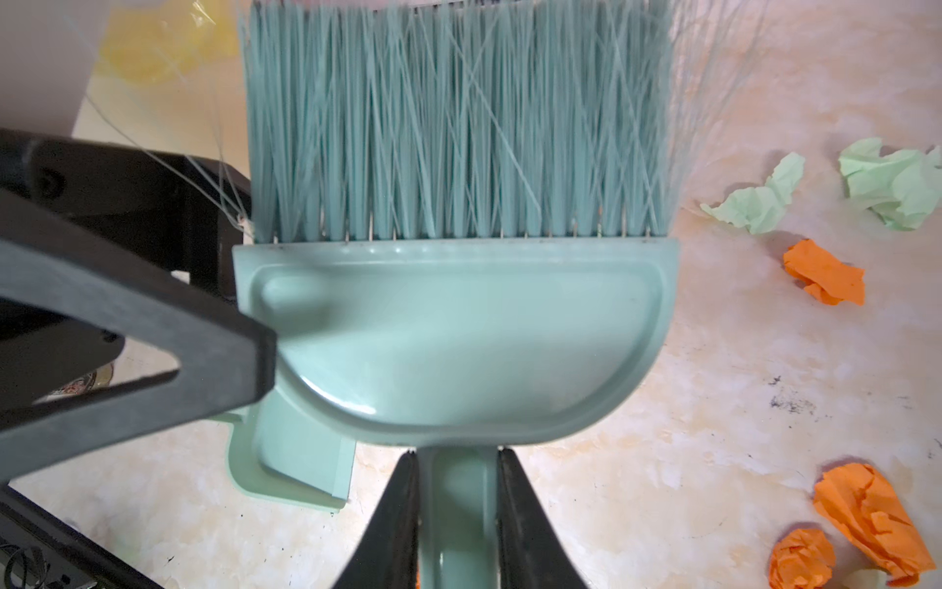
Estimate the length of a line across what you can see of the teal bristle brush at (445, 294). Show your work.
Actual size ≈ 11.7 cm
Edge pixels: (238, 294), (674, 294)
Size in the image = 674 - 238 = 436 px
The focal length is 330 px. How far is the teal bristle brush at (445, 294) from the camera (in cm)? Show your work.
Depth = focal length * actual size / size in the image = 330 * 11.7 / 436 = 8.9 cm
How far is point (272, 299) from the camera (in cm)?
9.0
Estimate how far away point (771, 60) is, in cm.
31.6
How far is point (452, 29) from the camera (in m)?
0.085
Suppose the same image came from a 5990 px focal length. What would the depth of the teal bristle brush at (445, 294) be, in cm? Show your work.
Depth = focal length * actual size / size in the image = 5990 * 11.7 / 436 = 160.7 cm
